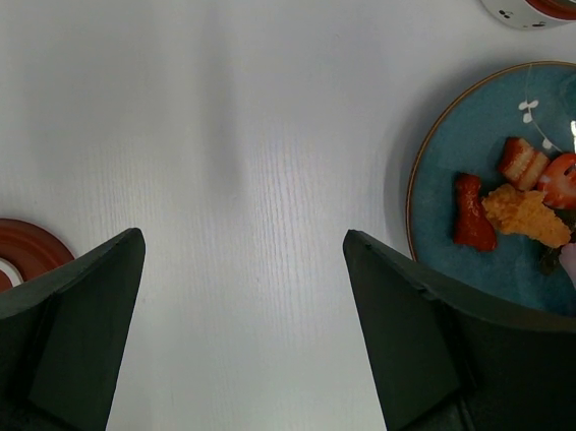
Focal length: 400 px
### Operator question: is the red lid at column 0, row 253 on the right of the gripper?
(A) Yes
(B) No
B

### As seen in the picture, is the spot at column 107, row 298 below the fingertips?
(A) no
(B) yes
B

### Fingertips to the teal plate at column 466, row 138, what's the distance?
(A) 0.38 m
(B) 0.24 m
B

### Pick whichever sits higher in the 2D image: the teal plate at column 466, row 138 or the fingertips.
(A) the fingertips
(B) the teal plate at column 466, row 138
B

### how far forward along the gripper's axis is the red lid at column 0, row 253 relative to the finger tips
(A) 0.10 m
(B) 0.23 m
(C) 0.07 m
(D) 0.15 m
C

